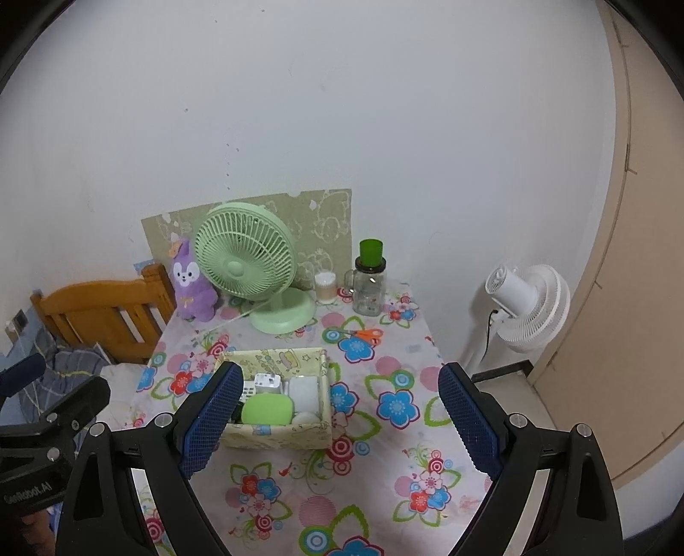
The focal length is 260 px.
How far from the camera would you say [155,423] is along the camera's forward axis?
0.06 metres

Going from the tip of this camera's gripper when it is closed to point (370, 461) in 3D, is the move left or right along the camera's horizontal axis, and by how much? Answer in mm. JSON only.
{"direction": "right", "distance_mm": 48}

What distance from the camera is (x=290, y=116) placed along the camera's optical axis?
1.614 ft

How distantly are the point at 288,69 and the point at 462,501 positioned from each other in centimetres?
89.1

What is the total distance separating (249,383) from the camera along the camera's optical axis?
470 millimetres

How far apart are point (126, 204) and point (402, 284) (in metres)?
0.86

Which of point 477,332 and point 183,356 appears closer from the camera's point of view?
point 183,356

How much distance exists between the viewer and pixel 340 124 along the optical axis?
515mm

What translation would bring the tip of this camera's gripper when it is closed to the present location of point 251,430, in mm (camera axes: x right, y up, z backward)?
(-128, -159, -194)

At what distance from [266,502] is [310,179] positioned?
2.188ft

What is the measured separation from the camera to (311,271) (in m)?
0.74

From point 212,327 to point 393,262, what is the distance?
53.6 centimetres

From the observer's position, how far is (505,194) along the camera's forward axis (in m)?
0.64

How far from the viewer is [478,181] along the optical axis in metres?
0.62

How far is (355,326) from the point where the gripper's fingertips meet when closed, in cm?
50.7

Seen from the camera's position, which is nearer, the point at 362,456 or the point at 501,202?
the point at 362,456

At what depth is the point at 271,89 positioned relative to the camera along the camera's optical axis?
44.5cm

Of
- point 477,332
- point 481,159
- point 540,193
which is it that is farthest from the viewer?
point 477,332

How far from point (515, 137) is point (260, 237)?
739 mm

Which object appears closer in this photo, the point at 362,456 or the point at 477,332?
the point at 362,456

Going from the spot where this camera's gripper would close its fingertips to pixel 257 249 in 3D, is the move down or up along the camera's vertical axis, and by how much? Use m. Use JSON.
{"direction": "up", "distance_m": 0.111}

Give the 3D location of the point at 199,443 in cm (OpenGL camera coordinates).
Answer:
(-4.4, -4.7, -6.4)

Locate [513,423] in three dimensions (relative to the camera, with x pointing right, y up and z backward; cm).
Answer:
(5.7, -4.3, -6.4)

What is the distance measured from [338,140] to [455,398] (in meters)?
0.60

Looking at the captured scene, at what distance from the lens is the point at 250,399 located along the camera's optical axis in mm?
415

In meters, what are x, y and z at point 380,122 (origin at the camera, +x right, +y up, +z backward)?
(0.094, 0.400, -0.518)

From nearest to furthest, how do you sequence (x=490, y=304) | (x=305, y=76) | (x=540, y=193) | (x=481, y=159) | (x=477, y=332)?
1. (x=305, y=76)
2. (x=481, y=159)
3. (x=540, y=193)
4. (x=490, y=304)
5. (x=477, y=332)
